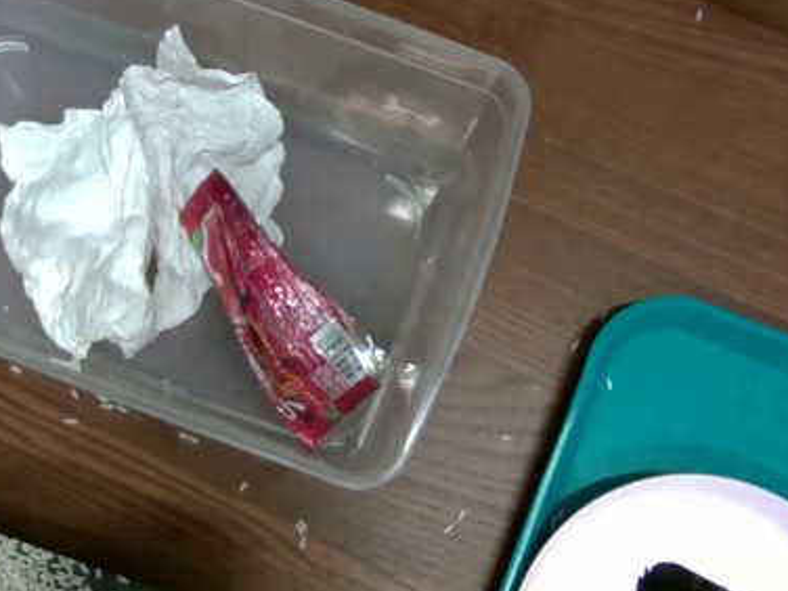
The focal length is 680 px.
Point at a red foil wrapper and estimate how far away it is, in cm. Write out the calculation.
Position in the image: (317, 361)
Opposite edges: (181, 218), (353, 410)
Span in pixels = sqrt((353 - 181)^2 + (410 - 218)^2) = 258 px
True span ≈ 12.9 cm
Distance = focal length * true span / span in pixels = 680 * 12.9 / 258 = 34.0 cm
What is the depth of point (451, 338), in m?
0.26
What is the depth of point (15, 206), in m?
0.36
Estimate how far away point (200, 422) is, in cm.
34.8
